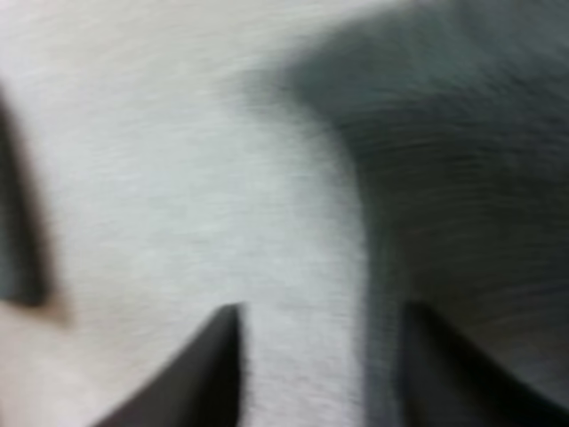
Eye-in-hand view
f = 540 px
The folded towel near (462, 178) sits 15.4 cm from the camera.
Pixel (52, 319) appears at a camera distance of 37.4 cm.
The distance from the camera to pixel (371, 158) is 17.3 cm.
